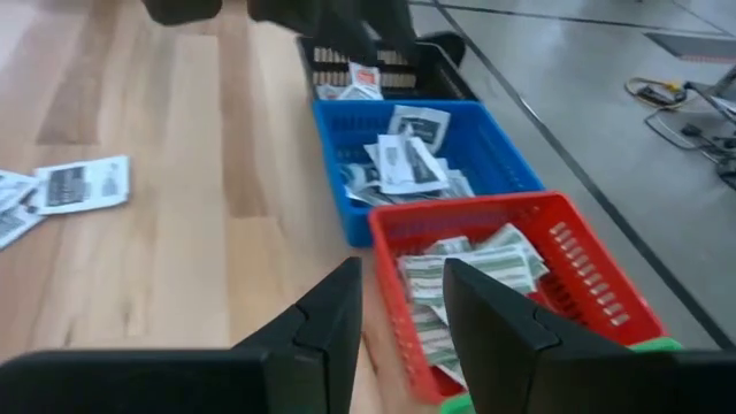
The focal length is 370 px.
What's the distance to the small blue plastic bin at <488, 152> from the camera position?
31.6 centimeters
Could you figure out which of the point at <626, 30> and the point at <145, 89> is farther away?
the point at <626, 30>
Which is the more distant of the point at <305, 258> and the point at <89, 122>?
the point at <89, 122>
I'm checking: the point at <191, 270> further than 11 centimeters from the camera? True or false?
true
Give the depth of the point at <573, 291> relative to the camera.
25.8 centimeters
